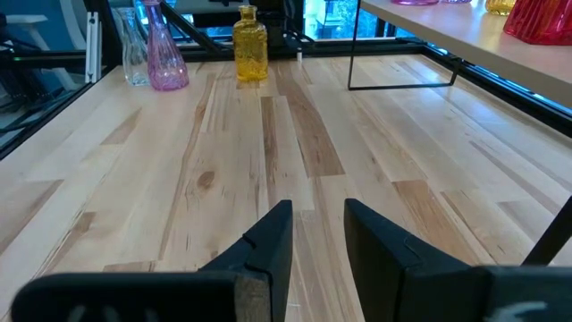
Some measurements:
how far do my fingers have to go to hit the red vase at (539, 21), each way Travel 6.8 in to the right, 3.1 in up and 5.5 in forward.
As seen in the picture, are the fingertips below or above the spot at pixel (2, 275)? In the picture, the fingertips are above the spot at pixel (2, 275).
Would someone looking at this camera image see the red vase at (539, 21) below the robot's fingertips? No.
